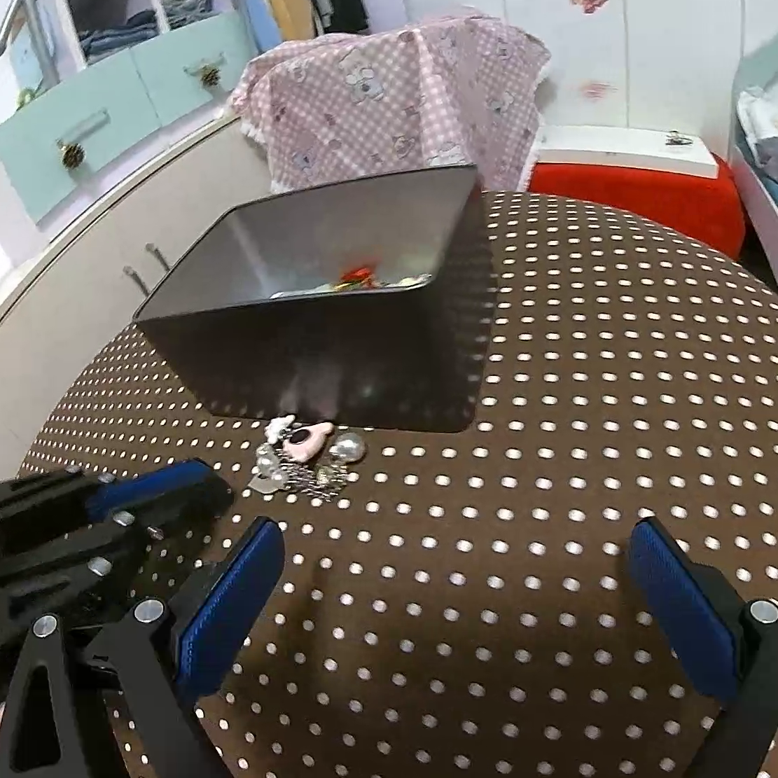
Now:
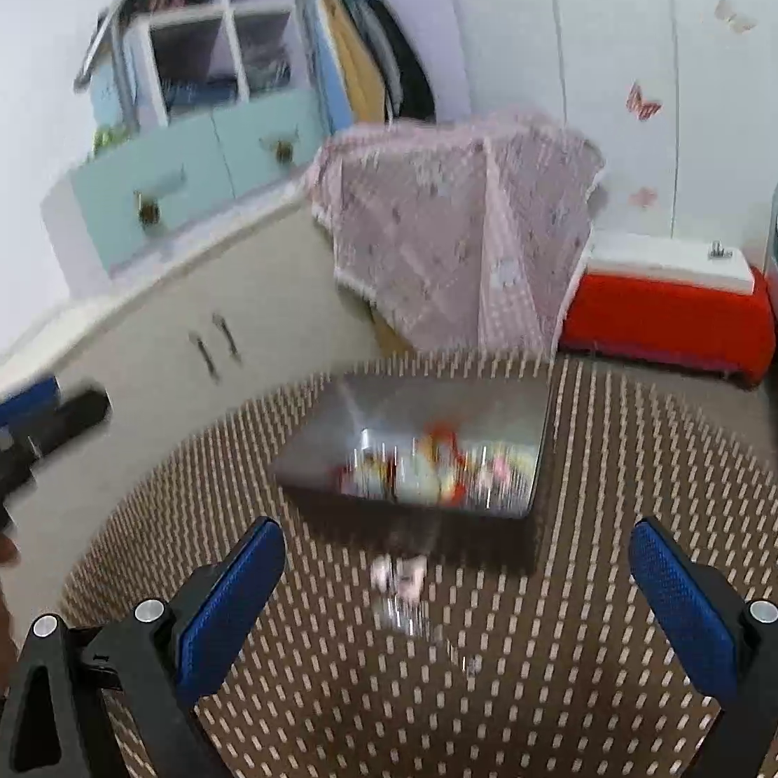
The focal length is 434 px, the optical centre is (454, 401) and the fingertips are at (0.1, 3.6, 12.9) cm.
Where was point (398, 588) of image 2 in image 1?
[293, 439]
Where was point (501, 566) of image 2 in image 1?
[422, 416]
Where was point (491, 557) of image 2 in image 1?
[408, 400]
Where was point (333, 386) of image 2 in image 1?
[225, 221]
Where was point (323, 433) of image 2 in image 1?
[212, 272]
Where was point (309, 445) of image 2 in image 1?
[193, 283]
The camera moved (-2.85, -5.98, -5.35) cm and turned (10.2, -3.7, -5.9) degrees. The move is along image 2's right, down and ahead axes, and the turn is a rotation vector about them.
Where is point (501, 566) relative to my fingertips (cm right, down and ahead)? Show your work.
Same point in image 1: (422, 416)
Lens distortion: too large to triangulate
Depth ≈ 21.8 cm
Right of the camera ≈ 2.5 cm
Down from the camera ≈ 8.8 cm
From the fingertips = (right, down, depth) - fingertips = (2.5, 8.8, 21.8) - (0.1, 3.6, 12.9) = (2.4, 5.2, 8.9) cm
Would the fingertips close on that exact spot? no
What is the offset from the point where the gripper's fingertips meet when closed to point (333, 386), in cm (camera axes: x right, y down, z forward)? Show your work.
Same point in image 1: (225, 221)
Lens distortion: too large to triangulate
Depth ≈ 27.1 cm
Right of the camera ≈ -7.7 cm
Down from the camera ≈ -1.0 cm
From the fingertips = (right, down, depth) - fingertips = (-7.7, -1.0, 27.1) - (0.1, 3.6, 12.9) = (-7.8, -4.6, 14.2) cm
Would the fingertips close on that exact spot? no
